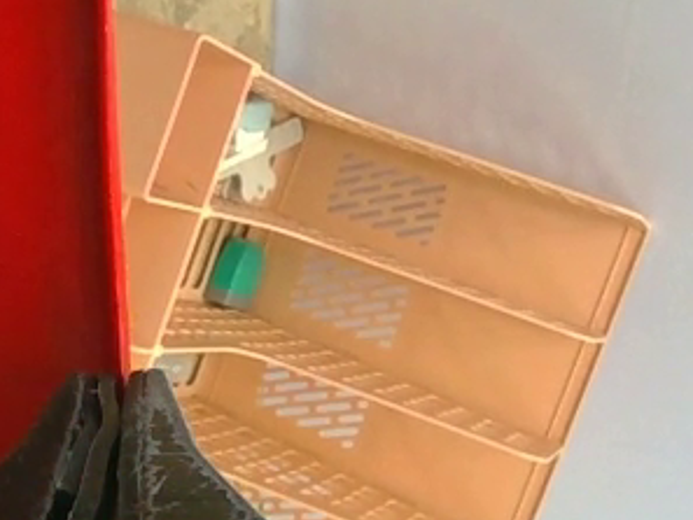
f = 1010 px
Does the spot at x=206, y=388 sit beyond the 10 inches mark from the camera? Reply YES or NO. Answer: YES
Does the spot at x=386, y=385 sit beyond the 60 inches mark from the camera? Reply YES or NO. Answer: NO
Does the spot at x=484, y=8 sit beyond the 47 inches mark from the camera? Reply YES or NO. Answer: NO
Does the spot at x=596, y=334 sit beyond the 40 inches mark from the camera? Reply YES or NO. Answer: NO
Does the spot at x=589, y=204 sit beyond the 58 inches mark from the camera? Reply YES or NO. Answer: NO
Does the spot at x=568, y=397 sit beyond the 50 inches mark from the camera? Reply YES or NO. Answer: NO
